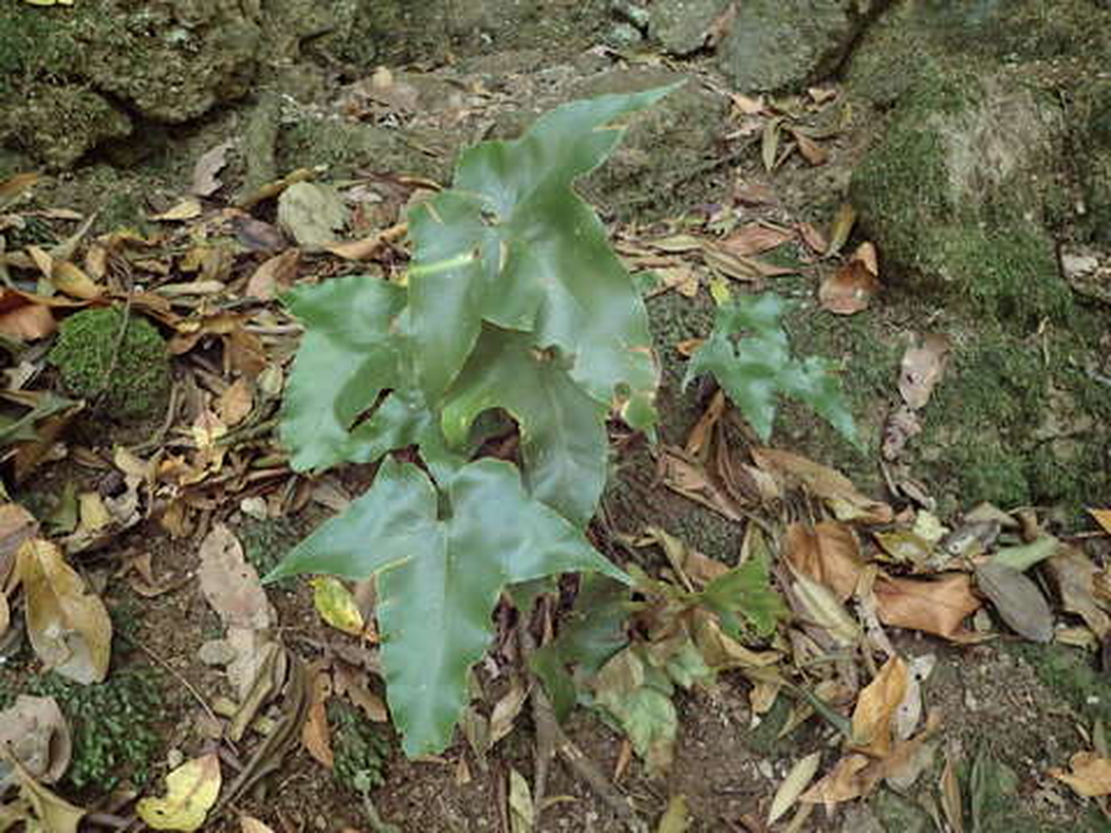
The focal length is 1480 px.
> Work out how far the clump of small leaves at x=767, y=366 is from the camera's viewpoint.
Options: 446.9 centimeters | 209.1 centimeters | 97.9 centimeters
97.9 centimeters
> i need the depth for the young green leaf at x=443, y=579
Options: 76.8 centimeters | 222.3 centimeters | 156.0 centimeters | 109.5 centimeters
76.8 centimeters
> What's the camera depth reading for the brown leaf fragment at x=63, y=616?
Options: 38.5 centimeters | 83.8 centimeters | 182.6 centimeters
83.8 centimeters
> What's the 3D distance the surface at x=204, y=563 to the young green leaf at x=443, y=579?
Options: 20.4 centimeters | 30.8 centimeters | 8.9 centimeters | 13.4 centimeters
20.4 centimeters
> From where this photo was taken, how far away is the asplenium hemionitis plant at x=461, y=366?
Options: 78.5 centimeters | 54.6 centimeters
78.5 centimeters
